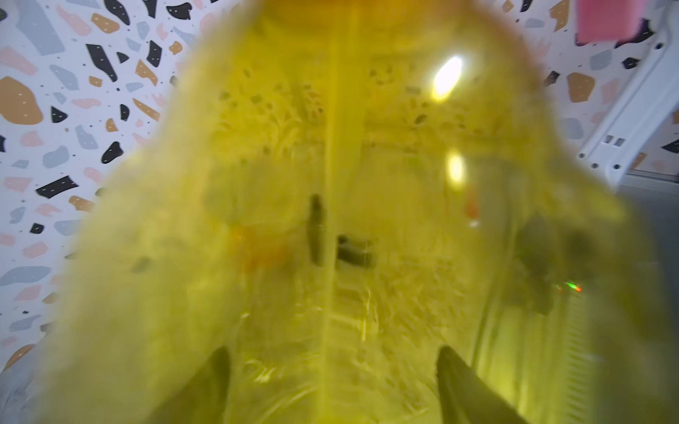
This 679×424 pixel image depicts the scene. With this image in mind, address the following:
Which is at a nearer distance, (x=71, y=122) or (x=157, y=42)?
(x=71, y=122)

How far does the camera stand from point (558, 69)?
1.563ft

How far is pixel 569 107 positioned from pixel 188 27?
2.753ft

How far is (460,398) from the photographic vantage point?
0.072 meters

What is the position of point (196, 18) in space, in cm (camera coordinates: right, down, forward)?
(-33.2, -45.3, 56.5)

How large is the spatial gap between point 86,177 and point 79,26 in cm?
24.9

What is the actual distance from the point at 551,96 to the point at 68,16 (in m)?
0.901

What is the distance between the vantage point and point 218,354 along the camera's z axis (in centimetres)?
7.1

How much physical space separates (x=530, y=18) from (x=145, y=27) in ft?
2.625

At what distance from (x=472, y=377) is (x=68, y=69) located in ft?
2.251

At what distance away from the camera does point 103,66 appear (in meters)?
0.453

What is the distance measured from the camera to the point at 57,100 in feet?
1.363

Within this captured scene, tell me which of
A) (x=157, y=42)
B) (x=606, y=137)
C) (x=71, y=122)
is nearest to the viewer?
(x=606, y=137)

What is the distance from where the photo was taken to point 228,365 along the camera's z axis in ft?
0.236

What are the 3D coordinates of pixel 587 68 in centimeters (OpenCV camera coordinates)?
(47.7, -27.1, 44.7)

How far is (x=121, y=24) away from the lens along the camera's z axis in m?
0.460

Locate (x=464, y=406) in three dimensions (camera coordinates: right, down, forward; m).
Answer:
(0.038, 0.051, 0.070)

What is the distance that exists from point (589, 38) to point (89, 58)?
91.5 centimetres

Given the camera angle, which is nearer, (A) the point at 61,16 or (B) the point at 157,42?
(A) the point at 61,16

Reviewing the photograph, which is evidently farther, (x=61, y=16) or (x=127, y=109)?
(x=127, y=109)

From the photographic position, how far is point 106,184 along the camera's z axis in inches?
19.65

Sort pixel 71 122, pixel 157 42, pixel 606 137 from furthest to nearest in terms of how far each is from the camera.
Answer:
pixel 157 42, pixel 71 122, pixel 606 137

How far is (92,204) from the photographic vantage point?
1.597 feet
